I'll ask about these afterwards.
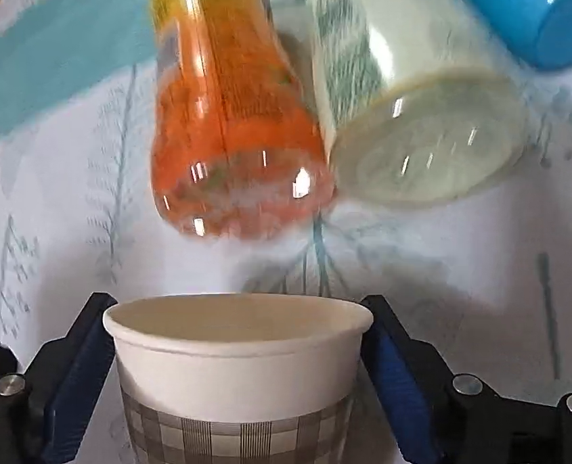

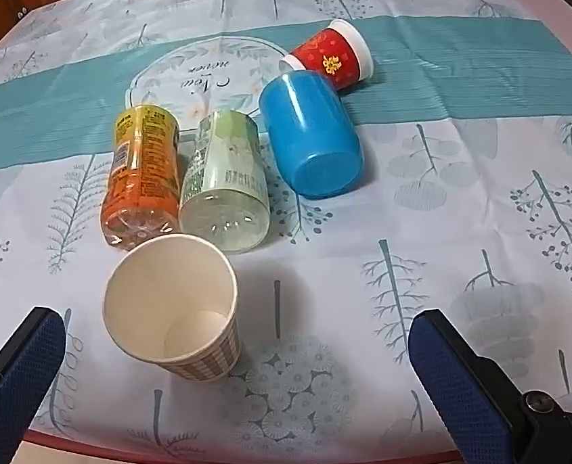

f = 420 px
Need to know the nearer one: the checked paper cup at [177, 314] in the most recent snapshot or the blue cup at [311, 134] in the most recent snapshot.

the checked paper cup

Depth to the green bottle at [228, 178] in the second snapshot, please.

35.1 centimetres

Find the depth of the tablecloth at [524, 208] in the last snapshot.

39.4 centimetres

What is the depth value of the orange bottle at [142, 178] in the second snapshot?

37.2 centimetres

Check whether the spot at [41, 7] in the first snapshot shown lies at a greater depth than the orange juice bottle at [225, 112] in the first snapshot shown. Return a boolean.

true

